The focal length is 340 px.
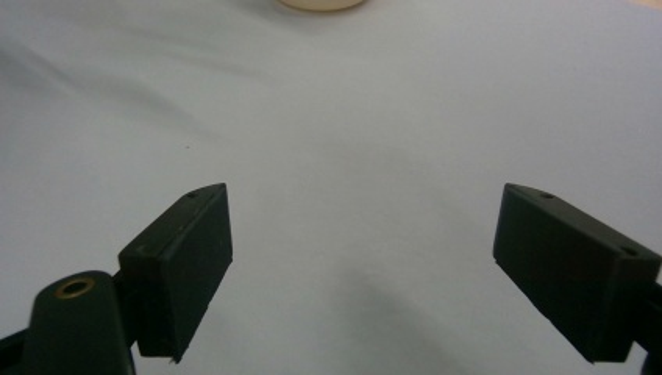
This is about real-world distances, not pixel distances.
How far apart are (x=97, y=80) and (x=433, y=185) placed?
0.22 meters

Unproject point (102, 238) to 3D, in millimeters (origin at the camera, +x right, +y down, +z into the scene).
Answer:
(-107, 24, 159)

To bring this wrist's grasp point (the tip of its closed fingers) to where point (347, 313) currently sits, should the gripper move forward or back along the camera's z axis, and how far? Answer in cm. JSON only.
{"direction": "forward", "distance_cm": 2.8}

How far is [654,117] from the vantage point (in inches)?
8.15

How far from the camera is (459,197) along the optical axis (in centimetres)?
17.3

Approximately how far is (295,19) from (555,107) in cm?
19.5

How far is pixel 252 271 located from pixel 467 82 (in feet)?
0.59

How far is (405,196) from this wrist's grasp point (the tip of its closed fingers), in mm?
68

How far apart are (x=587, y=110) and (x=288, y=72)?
0.632ft

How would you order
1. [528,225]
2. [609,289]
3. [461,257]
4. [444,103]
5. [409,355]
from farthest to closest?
[444,103] > [461,257] > [409,355] > [528,225] > [609,289]

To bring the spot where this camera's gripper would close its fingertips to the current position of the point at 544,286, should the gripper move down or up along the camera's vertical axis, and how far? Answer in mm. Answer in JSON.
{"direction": "down", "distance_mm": 17}

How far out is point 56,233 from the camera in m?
0.16

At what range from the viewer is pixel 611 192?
175 mm

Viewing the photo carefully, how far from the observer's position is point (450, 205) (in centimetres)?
17.0

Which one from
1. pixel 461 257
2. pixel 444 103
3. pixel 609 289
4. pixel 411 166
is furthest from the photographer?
pixel 444 103

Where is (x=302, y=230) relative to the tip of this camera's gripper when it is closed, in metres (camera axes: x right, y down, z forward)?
(-0.022, 0.014, 0.049)

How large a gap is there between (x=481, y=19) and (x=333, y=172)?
7.64 inches

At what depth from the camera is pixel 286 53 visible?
0.24 metres

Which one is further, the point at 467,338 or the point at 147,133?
the point at 147,133

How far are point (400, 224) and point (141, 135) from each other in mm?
154

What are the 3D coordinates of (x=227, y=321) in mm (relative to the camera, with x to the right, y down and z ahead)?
(-42, 55, 138)

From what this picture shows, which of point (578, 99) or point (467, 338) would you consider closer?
point (467, 338)

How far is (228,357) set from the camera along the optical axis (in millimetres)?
131

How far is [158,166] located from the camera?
0.601 feet

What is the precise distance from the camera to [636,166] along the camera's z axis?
0.19 meters

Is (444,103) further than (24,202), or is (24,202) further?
(444,103)

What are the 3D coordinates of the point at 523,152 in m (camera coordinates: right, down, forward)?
(0.109, -0.020, 0.190)
